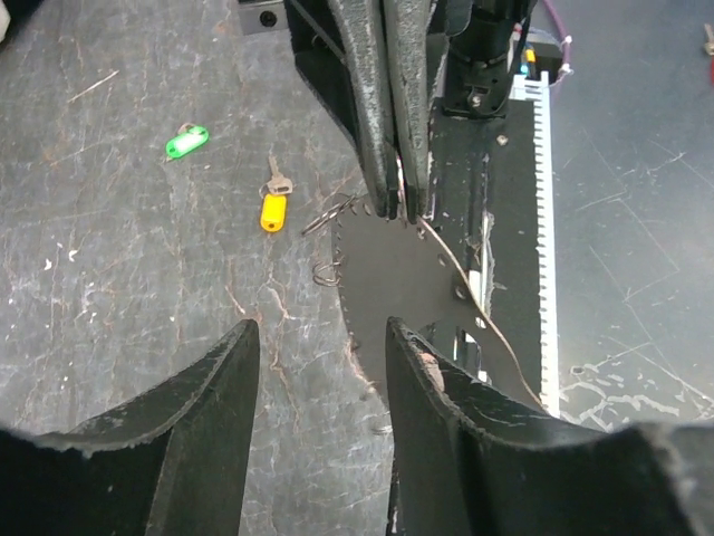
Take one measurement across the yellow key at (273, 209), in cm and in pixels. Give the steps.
Actual size ≈ 4.0 cm
Opposite edges: (270, 232), (276, 194)
Size in pixels = √((276 - 270)² + (232 - 194)²) = 38 px
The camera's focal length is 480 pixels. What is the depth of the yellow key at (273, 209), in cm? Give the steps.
Depth = focal length × actual size / size in pixels = 480 × 4.0 / 38 = 50.5 cm
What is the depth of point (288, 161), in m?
0.510
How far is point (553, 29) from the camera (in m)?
0.579
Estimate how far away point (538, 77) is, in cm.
55.0
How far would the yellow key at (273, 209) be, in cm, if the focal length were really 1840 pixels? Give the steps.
Depth = focal length × actual size / size in pixels = 1840 × 4.0 / 38 = 193.7 cm
